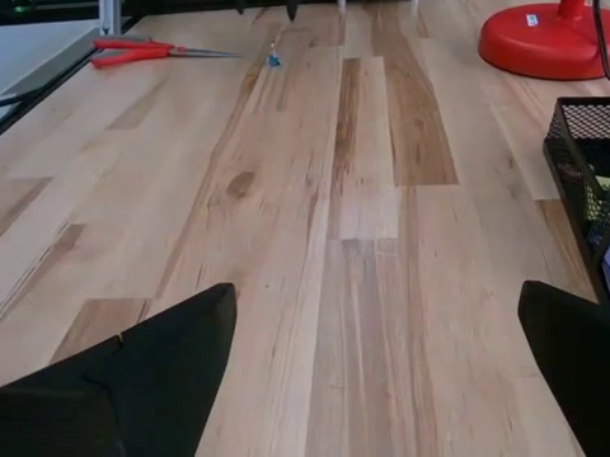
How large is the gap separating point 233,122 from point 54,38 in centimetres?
43.7

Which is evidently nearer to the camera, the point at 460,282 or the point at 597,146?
the point at 460,282

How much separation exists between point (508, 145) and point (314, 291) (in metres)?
0.190

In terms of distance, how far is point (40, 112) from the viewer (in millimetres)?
430

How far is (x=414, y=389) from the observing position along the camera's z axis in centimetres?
17.5

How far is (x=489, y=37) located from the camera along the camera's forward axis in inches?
15.47

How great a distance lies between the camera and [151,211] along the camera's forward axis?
11.51 inches

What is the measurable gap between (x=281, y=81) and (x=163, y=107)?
0.116 metres

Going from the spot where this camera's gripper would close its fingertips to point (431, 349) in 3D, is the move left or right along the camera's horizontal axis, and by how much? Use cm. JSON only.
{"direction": "right", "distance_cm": 3.8}

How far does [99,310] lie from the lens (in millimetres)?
234

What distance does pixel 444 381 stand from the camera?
175mm

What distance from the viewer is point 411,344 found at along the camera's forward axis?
0.625 feet

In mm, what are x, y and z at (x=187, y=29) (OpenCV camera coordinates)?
(-156, -267, 571)

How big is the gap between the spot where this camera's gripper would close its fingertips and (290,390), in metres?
0.097

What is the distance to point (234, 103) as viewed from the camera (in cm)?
39.6

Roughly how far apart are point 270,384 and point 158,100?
330 mm

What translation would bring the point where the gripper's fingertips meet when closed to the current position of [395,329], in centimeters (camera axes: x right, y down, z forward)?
(2.3, 3.0, 9.0)

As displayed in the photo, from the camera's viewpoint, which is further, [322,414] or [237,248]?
[237,248]

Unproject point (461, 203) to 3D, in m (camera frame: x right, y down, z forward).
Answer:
(0.100, -0.016, 0.255)

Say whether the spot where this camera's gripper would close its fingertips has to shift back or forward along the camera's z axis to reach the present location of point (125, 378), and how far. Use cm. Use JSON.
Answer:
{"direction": "back", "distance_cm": 4.3}

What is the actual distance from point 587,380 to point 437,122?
28.3 cm

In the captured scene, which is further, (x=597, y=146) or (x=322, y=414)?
(x=597, y=146)

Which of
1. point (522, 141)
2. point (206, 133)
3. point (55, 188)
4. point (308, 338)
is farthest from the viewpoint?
point (206, 133)

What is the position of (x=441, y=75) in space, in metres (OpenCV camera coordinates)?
(0.134, -0.149, 0.391)

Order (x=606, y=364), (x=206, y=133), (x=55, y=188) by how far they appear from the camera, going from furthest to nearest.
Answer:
(x=206, y=133), (x=55, y=188), (x=606, y=364)

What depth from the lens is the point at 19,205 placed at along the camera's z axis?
0.317 meters

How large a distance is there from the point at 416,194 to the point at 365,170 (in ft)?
0.144
